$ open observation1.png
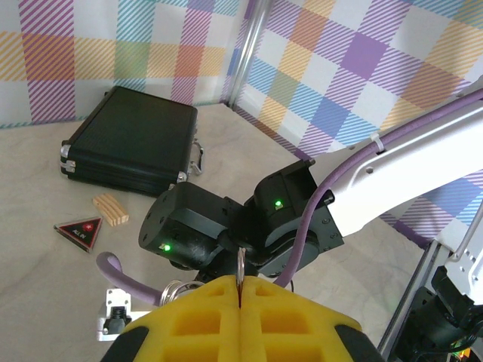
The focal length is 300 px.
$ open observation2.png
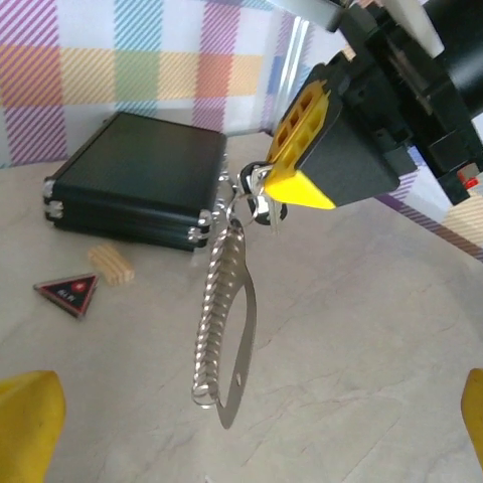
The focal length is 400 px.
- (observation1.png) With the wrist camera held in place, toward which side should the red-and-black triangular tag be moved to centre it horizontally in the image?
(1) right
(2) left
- (1) right
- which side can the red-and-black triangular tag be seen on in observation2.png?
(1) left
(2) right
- (1) left
